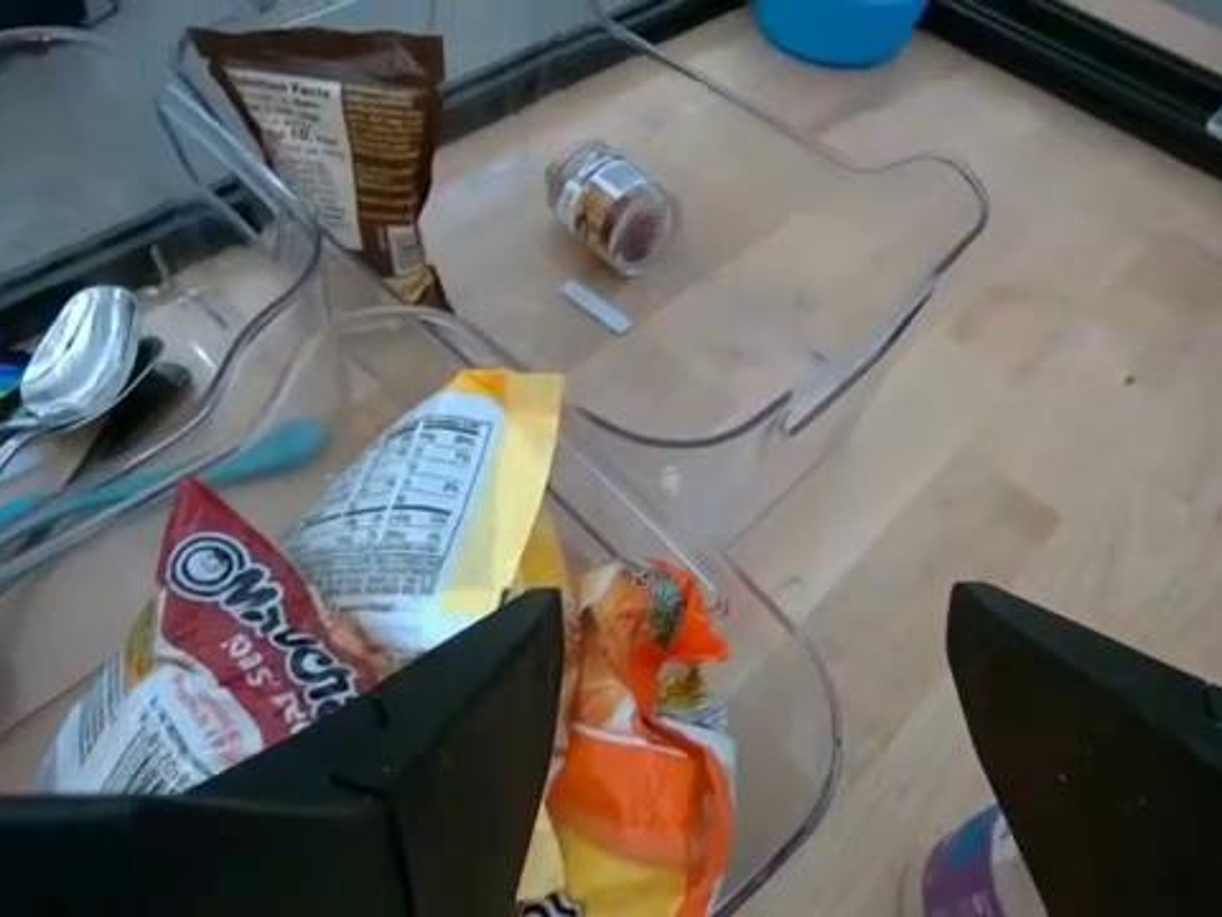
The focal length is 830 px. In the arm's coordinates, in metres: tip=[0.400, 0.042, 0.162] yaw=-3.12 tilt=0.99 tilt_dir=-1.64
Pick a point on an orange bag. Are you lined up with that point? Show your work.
Orange bag: at (647, 747)
Spot straight below the gripper: (674, 770)
Gap right in the image ≈ -0.006 m
Gap up in the image ≈ 0.004 m
Image right, in the arm's axes = (cos(yaw), sin(yaw)) = (cos(-3.12), sin(-3.12)) = (-1.000, -0.022)
Image up, in the arm's axes = (-sin(yaw), cos(yaw)) = (0.022, -1.000)
Move = gap right × image right + gap up × image up = -0.006 × (-1.000, -0.022) + 0.004 × (0.022, -1.000) = (0.006, -0.004) m
Target = tip + move = (0.400, 0.042) + (0.006, -0.004) = (0.406, 0.038) m
Length of the move = √(0.006² + (-0.004)²) = 0.007 m
Lined up (within 0.02 m)? 0.007 < 0.02, so yes
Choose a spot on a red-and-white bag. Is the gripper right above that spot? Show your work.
Red-and-white bag: at (271, 635)
Spot straight below the gripper: (674, 770)
Gap right in the image ≈ -0.081 m
Gap up in the image ≈ 0.018 m
Image right, in the arm's axes = (cos(yaw), sin(yaw)) = (cos(-3.12), sin(-3.12)) = (-1.000, -0.022)
Image up, in the arm's axes = (-sin(yaw), cos(yaw)) = (0.022, -1.000)
Move = gap right × image right + gap up × image up = -0.081 × (-1.000, -0.022) + 0.018 × (0.022, -1.000) = (0.081, -0.016) m
Target = tip + move = (0.400, 0.042) + (0.081, -0.016) = (0.481, 0.026) m
Length of the move = √(0.081² + (-0.016)²) = 0.083 m
Lined up (within 0.02 m)? 0.083 ≥ 0.02, so no
